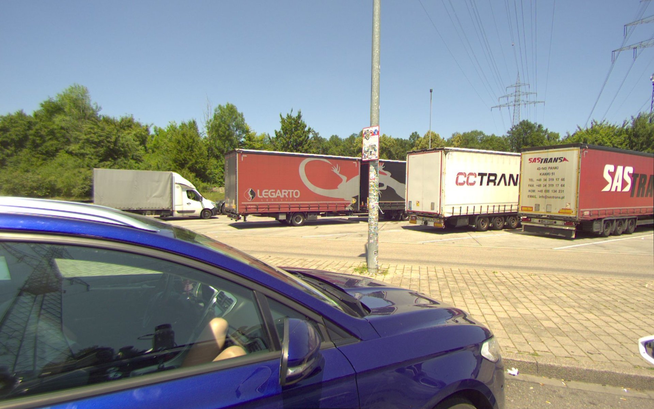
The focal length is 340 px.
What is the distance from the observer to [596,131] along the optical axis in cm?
3760

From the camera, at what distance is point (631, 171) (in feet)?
55.1

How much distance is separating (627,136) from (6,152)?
2653 inches

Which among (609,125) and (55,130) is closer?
(609,125)

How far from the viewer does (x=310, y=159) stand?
19.4 m

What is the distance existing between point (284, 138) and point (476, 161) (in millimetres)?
30145

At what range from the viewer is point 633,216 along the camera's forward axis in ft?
65.9

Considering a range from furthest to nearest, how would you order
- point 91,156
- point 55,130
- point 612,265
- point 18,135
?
1. point 55,130
2. point 18,135
3. point 91,156
4. point 612,265

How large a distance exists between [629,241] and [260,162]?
55.3 feet

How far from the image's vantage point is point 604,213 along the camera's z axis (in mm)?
15795

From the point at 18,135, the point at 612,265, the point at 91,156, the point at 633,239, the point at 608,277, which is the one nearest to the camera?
the point at 608,277

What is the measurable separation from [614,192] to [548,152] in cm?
432

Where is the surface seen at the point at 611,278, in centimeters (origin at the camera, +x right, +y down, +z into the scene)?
(516, 125, 613)

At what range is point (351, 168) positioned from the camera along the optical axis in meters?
20.9

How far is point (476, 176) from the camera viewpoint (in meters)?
17.0

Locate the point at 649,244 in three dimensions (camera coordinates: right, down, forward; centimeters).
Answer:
(1236, 138, 1295)

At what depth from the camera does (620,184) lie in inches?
646

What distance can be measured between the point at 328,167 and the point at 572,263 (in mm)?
13637

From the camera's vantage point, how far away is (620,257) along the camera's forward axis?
9.81 m

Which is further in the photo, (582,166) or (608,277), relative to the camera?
(582,166)

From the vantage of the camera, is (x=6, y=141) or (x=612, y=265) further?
(x=6, y=141)

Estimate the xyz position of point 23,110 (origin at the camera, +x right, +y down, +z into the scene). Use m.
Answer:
(-40.01, -12.13, 43.80)

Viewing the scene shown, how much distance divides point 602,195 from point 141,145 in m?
44.6
